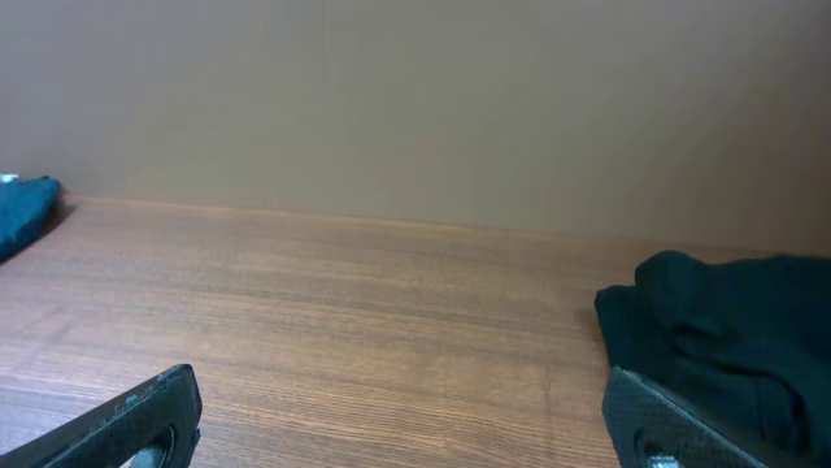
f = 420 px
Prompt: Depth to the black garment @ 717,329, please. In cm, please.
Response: ~30.9 centimeters

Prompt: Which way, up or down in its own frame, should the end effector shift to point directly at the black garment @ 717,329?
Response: down

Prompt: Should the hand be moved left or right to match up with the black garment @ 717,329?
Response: right

